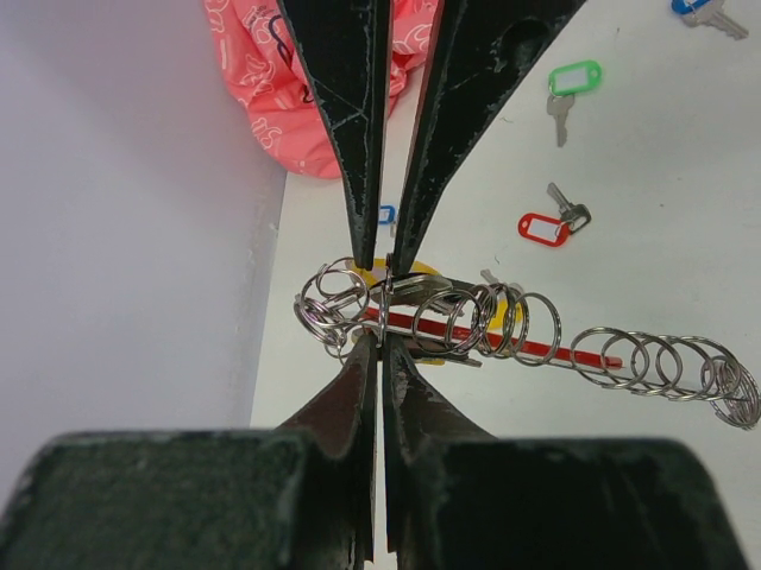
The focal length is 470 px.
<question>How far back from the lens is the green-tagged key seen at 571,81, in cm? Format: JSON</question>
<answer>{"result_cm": 38.6}</answer>
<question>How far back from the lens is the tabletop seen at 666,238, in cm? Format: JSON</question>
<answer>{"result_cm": 32.1}</answer>
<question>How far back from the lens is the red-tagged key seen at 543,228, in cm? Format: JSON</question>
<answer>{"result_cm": 38.7}</answer>
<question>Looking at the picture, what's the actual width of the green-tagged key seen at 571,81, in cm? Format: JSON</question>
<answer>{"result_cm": 2.5}</answer>
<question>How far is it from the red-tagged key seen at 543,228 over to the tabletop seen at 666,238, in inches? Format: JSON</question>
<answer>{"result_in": 3.7}</answer>
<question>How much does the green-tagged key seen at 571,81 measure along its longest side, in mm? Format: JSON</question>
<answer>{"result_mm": 44}</answer>
